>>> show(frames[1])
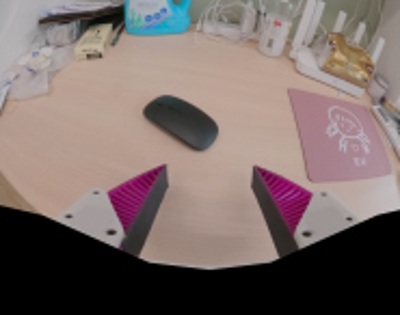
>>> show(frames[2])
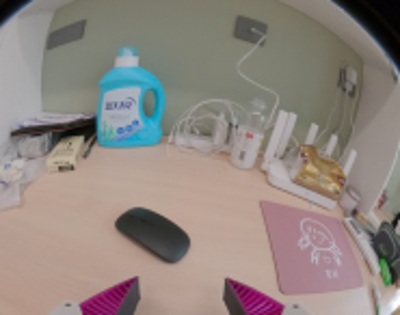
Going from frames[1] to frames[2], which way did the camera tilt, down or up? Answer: Up
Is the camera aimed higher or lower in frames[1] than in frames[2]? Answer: Lower
